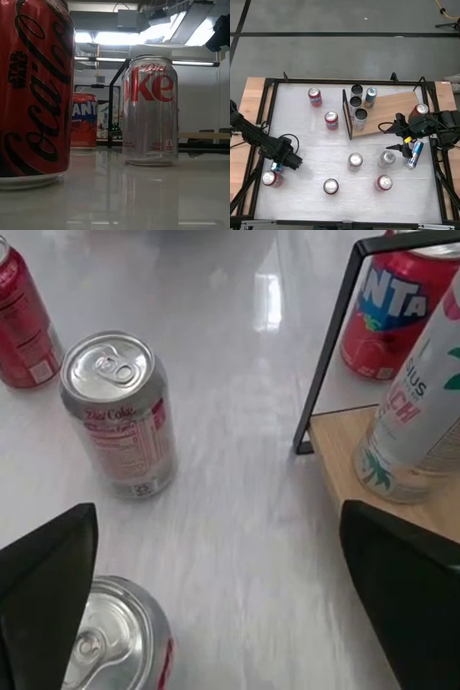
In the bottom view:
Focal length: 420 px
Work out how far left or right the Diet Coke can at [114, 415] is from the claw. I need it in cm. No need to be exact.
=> 5 centimetres to the left, approximately.
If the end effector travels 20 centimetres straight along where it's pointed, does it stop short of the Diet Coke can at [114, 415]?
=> Nope
